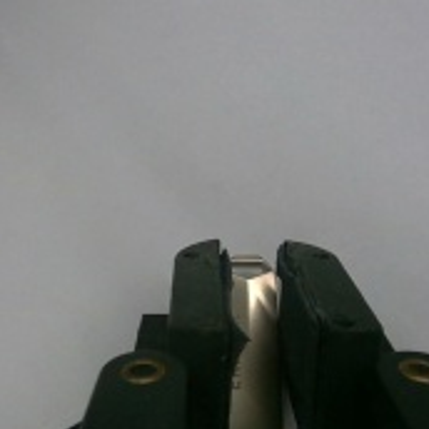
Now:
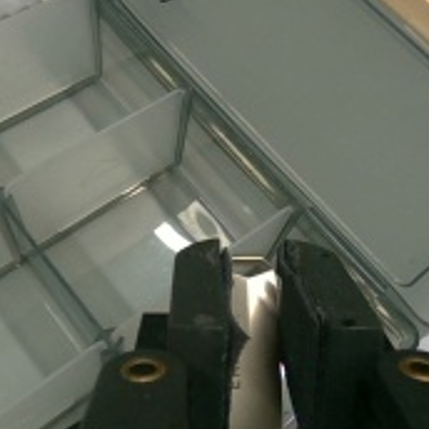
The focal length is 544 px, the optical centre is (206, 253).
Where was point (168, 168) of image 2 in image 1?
out of view
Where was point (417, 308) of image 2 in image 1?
out of view
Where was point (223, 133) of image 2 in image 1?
out of view
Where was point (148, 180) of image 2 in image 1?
out of view
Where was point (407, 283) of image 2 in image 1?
out of view
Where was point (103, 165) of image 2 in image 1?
out of view
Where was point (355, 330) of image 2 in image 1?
on the gripper
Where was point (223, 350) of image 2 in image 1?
on the gripper
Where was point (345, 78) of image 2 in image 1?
out of view
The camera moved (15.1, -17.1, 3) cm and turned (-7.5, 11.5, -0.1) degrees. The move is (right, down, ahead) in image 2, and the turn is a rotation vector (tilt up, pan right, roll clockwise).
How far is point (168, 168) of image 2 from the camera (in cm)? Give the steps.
Match in image 1: out of view, so can't triangulate
Depth ≈ 19.5 cm
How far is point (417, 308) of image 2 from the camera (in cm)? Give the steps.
Match in image 1: out of view, so can't triangulate
Depth ≈ 15.7 cm
